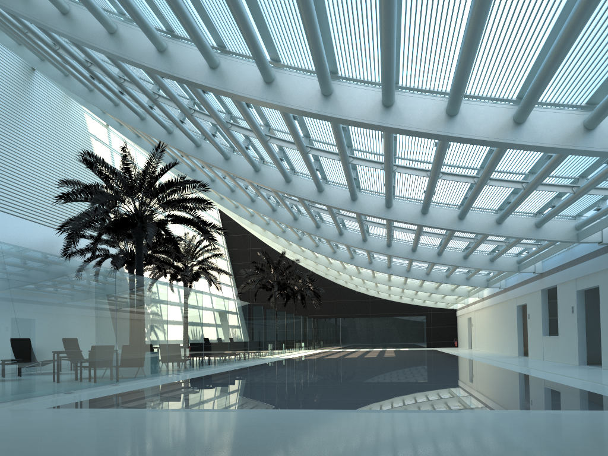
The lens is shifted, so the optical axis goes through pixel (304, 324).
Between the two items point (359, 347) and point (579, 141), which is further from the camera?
point (359, 347)

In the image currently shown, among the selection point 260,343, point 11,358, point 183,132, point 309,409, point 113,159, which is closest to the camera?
point 309,409

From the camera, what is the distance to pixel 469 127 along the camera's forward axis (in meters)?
7.61

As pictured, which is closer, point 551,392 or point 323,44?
point 323,44

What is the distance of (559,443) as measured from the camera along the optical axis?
450cm

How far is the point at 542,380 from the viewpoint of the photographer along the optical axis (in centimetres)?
1115

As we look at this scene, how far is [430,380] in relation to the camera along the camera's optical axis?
38.3 ft

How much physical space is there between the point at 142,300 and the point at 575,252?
41.4ft

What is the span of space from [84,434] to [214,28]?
6.18 meters

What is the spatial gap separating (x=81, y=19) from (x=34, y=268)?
4307 millimetres

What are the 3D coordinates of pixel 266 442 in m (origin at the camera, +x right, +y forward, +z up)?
(-0.35, 4.81, -1.09)

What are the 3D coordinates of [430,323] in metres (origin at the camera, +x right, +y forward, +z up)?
(10.72, 43.77, 0.04)

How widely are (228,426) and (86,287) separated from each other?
668 cm

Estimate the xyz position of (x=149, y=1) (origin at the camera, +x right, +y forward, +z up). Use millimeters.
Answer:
(-2312, 7736, 4825)

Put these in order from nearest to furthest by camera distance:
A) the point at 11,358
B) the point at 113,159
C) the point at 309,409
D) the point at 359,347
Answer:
the point at 309,409, the point at 11,358, the point at 113,159, the point at 359,347

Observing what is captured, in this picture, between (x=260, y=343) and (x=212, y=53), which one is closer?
(x=212, y=53)

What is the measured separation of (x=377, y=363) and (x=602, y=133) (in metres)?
13.3

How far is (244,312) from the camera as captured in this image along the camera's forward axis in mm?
22799

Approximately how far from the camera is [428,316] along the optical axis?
144 feet

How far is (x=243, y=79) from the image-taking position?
819 cm

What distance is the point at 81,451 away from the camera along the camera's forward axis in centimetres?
454

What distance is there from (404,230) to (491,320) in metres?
14.2

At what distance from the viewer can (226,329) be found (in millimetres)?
20165
